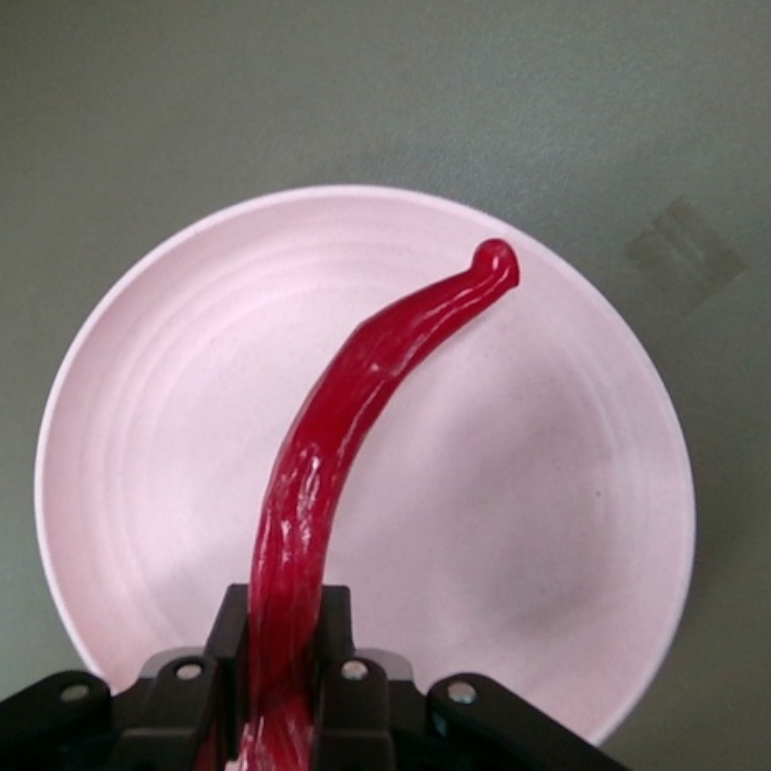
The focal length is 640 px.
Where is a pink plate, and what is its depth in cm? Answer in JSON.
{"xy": [513, 536], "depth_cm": 20.2}
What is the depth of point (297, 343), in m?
0.204
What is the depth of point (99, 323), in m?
0.196
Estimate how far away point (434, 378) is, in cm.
19.9
